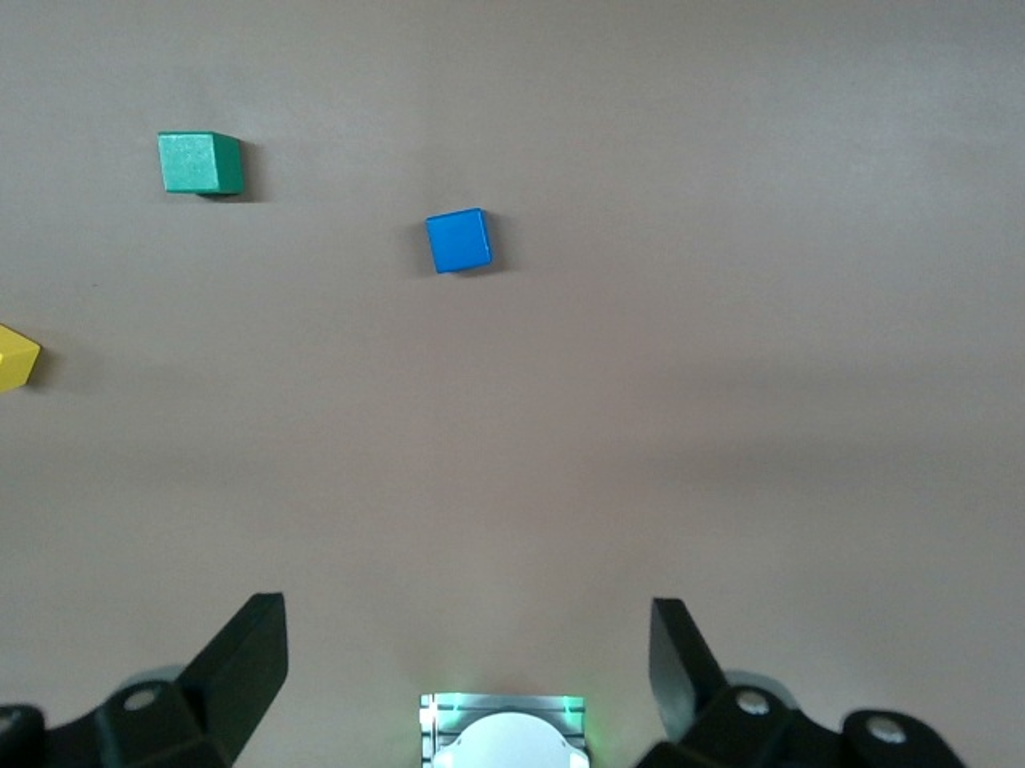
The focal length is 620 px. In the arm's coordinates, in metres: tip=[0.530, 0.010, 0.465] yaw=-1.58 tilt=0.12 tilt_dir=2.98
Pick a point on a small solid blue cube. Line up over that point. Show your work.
Small solid blue cube: pixel (460, 247)
Going straight down, the gripper lands at: (509, 337)
Gap right in the image: about -0.041 m
Gap up in the image: about 0.089 m
Image right, in the arm's axes = (cos(yaw), sin(yaw)) = (cos(-1.58), sin(-1.58)) = (-0.009, -1.000)
Image up, in the arm's axes = (-sin(yaw), cos(yaw)) = (1.000, -0.009)
Move = gap right * image right + gap up * image up = -0.041 * (-0.009, -1.000) + 0.089 * (1.000, -0.009) = (0.089, 0.040) m
Target = tip + move = (0.530, 0.010) + (0.089, 0.040) = (0.619, 0.050) m
Distance to move = sqrt(0.089^2 + 0.040^2) = 0.098 m
Lined up before the move (within 0.02 m)? 0.098 >= 0.02, so no
